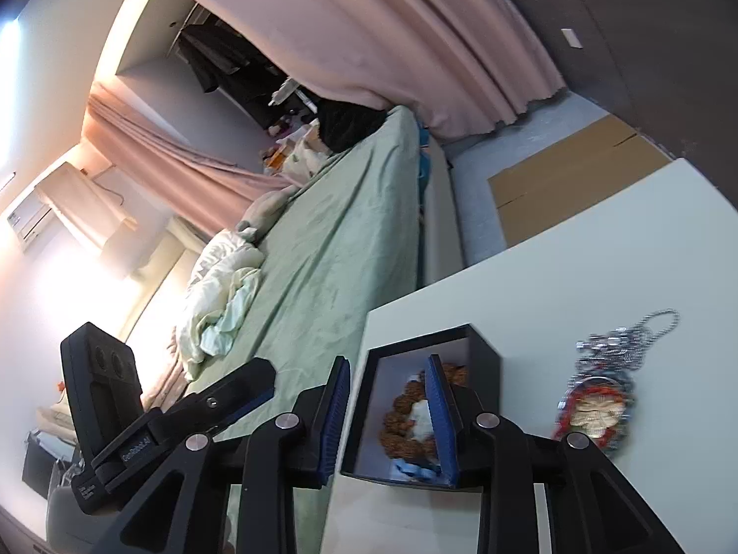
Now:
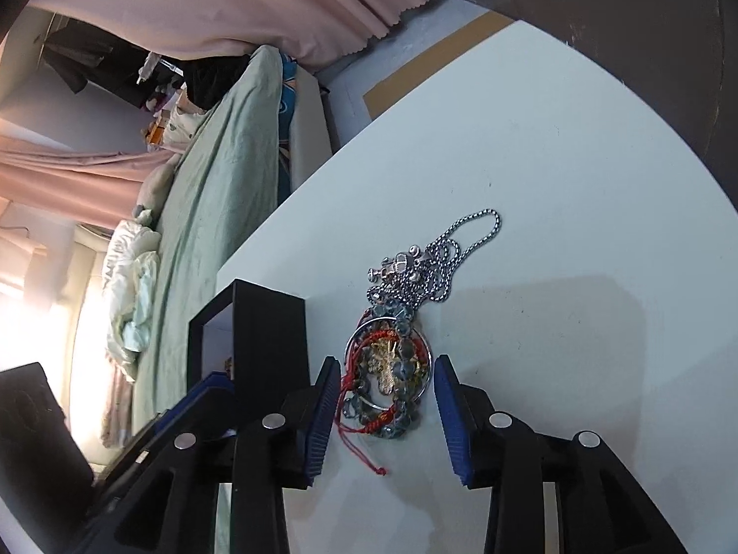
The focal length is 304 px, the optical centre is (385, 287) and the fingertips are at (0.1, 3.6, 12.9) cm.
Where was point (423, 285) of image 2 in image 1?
[624, 357]
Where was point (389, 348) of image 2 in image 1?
[599, 402]
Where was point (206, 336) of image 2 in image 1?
[379, 369]
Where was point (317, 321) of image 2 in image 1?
[515, 377]
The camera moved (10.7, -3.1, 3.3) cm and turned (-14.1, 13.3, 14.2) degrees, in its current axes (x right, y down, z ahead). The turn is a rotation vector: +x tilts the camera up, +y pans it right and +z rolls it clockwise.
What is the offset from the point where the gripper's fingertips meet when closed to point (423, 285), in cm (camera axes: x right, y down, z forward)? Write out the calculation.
Same point in image 1: (624, 357)
Lens distortion: too large to triangulate
Depth by eye ~ 16.3 cm
Right of the camera = (x - centre x) * depth / focal length = (423 - 385) * 16.3 / 304 = 2.0 cm
Down from the camera = (y - centre y) * depth / focal length = (285 - 287) * 16.3 / 304 = -0.1 cm
From the fingertips = (right, down, depth) - fingertips = (2.0, -0.1, 16.3) - (0.1, 3.6, 12.9) = (1.9, -3.7, 3.4) cm
Is that point where the fingertips would close? no
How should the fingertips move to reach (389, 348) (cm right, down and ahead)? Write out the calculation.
Same point in image 1: (599, 402)
Lens distortion: too large to triangulate
Depth by eye ~ 16.1 cm
Right of the camera = (x - centre x) * depth / focal length = (389 - 385) * 16.1 / 304 = 0.2 cm
Down from the camera = (y - centre y) * depth / focal length = (348 - 287) * 16.1 / 304 = 3.2 cm
From the fingertips = (right, down, depth) - fingertips = (0.2, 3.2, 16.1) - (0.1, 3.6, 12.9) = (0.1, -0.4, 3.2) cm
Is that point where the fingertips would close? no
